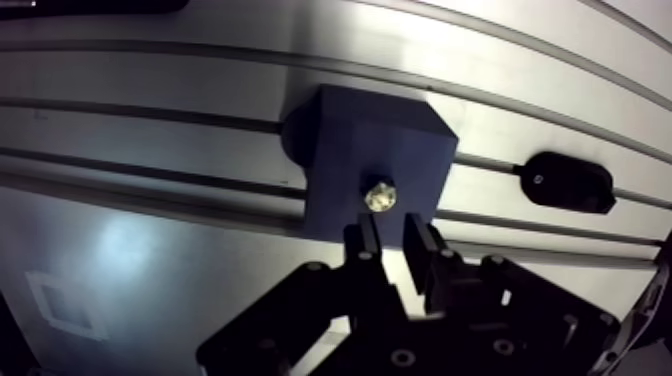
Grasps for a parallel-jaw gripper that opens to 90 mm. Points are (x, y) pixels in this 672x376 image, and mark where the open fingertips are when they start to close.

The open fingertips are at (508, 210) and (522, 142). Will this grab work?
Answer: No

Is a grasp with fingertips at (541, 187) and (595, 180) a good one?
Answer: No

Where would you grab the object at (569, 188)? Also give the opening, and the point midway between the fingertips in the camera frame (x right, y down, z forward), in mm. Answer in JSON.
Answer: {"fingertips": [[560, 214], [581, 151]], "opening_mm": 61, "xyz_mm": [212, -7, 276]}

